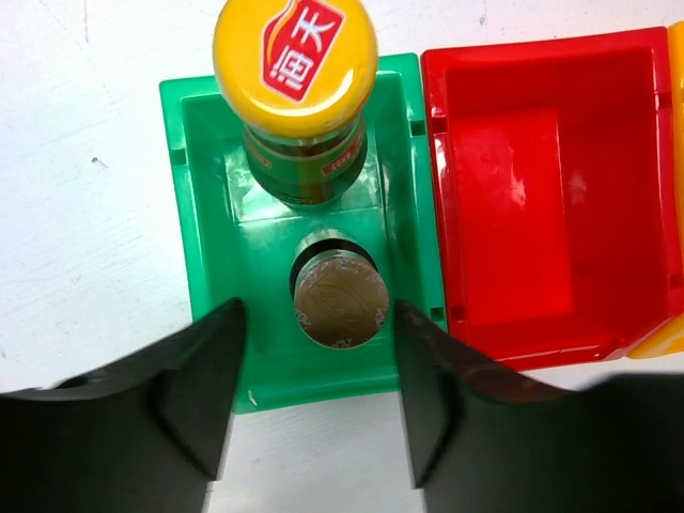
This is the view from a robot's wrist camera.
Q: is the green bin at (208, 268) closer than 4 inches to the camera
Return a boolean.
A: False
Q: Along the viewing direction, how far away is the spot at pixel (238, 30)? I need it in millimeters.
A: 79 millimeters
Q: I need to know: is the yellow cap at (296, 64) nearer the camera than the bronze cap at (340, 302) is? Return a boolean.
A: True
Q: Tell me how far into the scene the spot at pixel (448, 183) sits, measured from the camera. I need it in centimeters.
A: 19.8 centimeters
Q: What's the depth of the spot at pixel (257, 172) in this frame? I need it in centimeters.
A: 15.6 centimeters
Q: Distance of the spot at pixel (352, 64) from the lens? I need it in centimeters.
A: 8.0 centimeters
